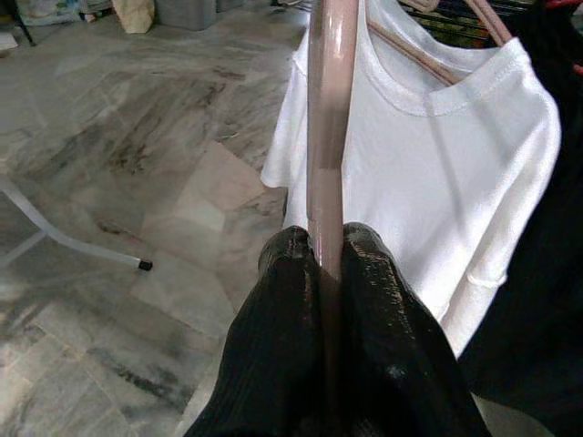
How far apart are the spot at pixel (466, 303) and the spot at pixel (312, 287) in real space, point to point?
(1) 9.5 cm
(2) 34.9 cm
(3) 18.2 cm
(2) 34.9 cm
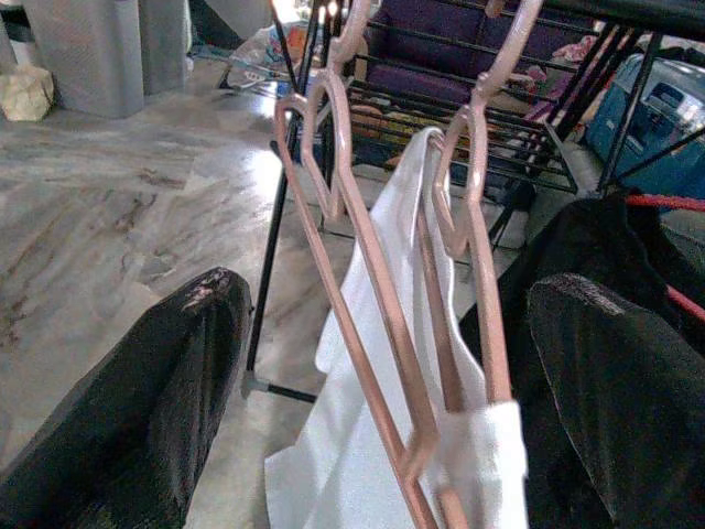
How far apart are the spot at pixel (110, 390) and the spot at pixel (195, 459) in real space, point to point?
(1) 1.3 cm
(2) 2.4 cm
(2) 2.4 cm
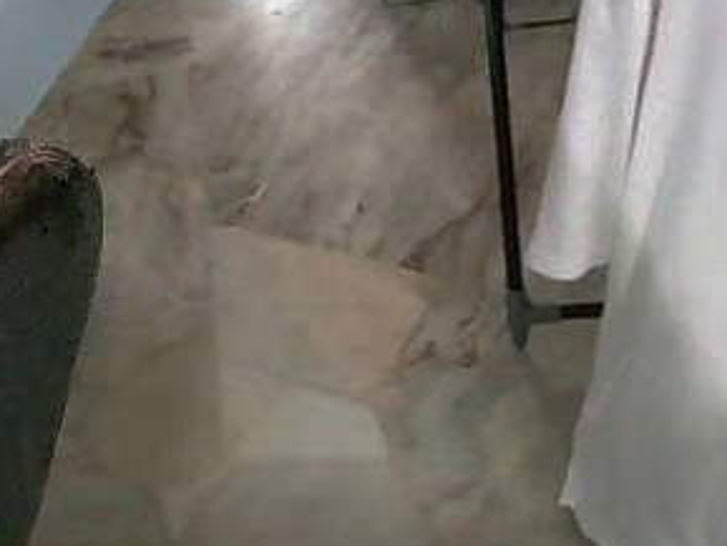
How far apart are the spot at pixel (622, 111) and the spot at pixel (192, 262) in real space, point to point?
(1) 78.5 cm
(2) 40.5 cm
(1) 78.5 cm
